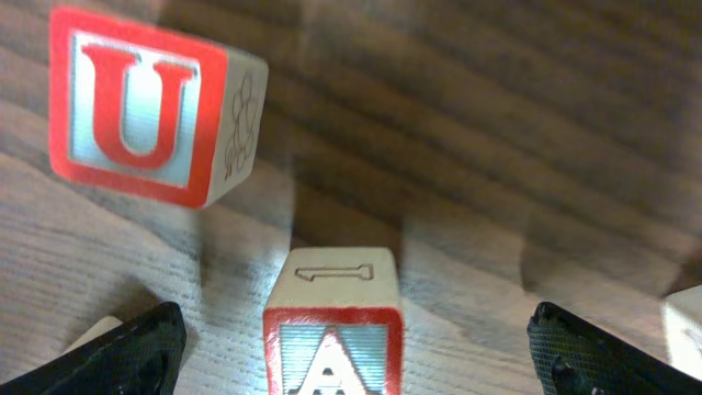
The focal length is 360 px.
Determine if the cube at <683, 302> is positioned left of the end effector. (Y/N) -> N
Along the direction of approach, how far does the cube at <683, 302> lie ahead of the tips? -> ~0.7 cm
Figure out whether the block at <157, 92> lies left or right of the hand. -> left
